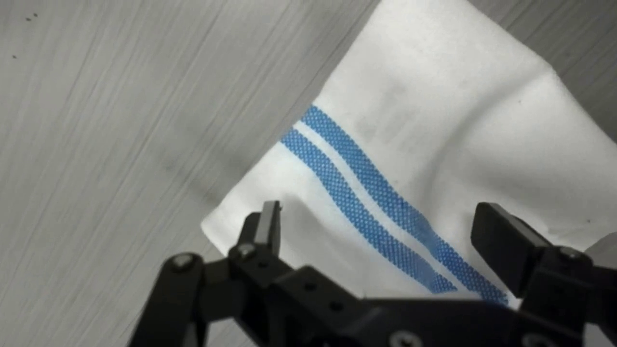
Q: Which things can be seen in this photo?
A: A white cloth with blue stripes, a black gripper and a grey surface with fine lines are in view.
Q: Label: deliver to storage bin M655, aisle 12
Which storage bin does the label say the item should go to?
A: M655
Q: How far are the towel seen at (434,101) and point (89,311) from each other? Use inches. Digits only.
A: 10.7
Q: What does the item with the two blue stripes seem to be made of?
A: It seems to be made of woven fabric.
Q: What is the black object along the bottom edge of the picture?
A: A robot gripper
